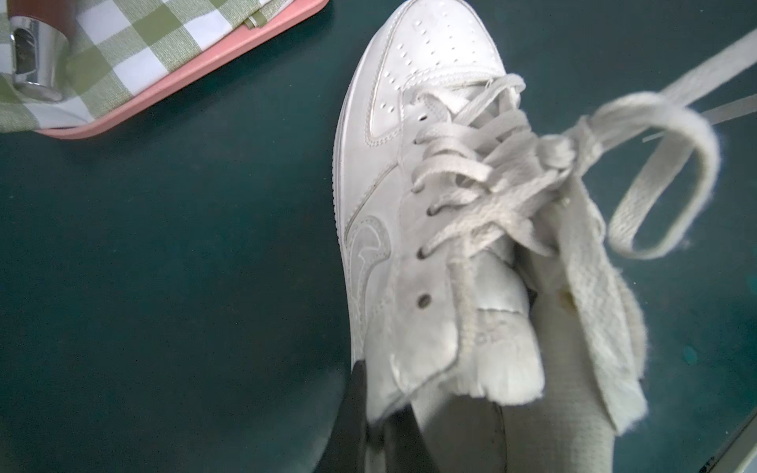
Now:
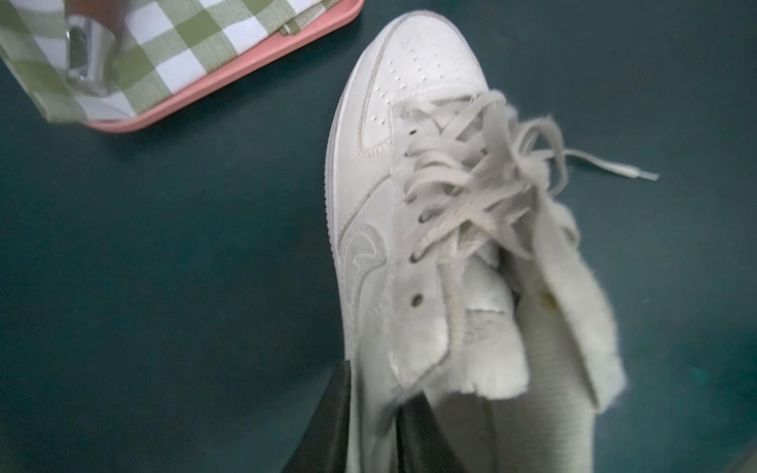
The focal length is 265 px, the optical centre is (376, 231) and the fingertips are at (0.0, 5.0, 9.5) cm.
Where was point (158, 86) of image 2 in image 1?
[117, 88]
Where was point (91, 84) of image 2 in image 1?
[42, 90]
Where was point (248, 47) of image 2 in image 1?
[212, 42]
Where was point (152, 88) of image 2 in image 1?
[111, 90]
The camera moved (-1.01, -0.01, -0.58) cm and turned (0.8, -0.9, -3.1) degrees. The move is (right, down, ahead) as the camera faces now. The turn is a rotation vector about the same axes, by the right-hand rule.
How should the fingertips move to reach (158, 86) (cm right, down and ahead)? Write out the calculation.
Same point in image 1: (117, 88)
Lens distortion: small, but non-square pixels can throw off triangulation
Depth ≈ 16.3 cm
Right of the camera ≈ -13.5 cm
Down from the camera ≈ -8.4 cm
Offset = (right, down, depth) - fingertips = (-13.5, -8.4, 16.3) - (0.0, 5.0, 9.5) = (-13.5, -13.4, 6.8) cm
Would the fingertips close on that exact spot? no
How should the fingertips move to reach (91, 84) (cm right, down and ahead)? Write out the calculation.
Same point in image 1: (42, 90)
Lens distortion: small
Without the rotation = (42, 90) rotated by (-0.8, 0.9, 3.1) degrees = (63, 80)
Parallax in x = 63 - 91 = -28 px
Pixels from centre = 63 - 376 = -313 px
Depth = (focal length * move right - pixels from centre * move ahead) / parallax = (265 * (-1.01) - (-313) * (-0.58)) / (-28) = (-267.65 - 181.54) / (-28) = -449.19 / (-28) = 16.0 cm
Right of the camera ≈ -17.4 cm
Down from the camera ≈ -8.3 cm
Offset = (right, down, depth) - fingertips = (-17.4, -8.3, 16.0) - (0.0, 5.0, 9.5) = (-17.4, -13.3, 6.5) cm
Would the fingertips close on that exact spot? no
